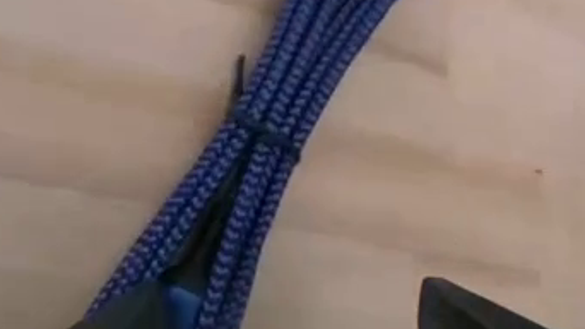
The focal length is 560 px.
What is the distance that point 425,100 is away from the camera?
0.522ft

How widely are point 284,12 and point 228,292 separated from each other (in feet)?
0.220

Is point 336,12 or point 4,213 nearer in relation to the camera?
point 4,213

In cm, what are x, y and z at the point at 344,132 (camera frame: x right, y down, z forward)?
(1.3, -0.8, 14.6)

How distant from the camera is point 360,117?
0.149 m

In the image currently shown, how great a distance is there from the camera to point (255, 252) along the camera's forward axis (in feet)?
0.400

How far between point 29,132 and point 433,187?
10.3 centimetres

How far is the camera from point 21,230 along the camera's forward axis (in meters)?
0.109

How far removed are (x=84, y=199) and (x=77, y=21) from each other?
0.130ft

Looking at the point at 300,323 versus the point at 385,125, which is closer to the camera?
the point at 300,323

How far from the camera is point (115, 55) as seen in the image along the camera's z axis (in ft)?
0.407

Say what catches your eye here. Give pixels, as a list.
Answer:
- bundled blue braided USB cable (265,155)

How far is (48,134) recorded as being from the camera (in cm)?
11.5

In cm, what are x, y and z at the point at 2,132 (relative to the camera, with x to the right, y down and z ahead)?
(-6.0, -0.7, 11.1)

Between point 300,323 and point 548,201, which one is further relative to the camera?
point 548,201

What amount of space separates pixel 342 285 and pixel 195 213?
0.043 meters

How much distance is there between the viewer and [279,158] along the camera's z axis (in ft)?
0.418

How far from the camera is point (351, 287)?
13.9 centimetres
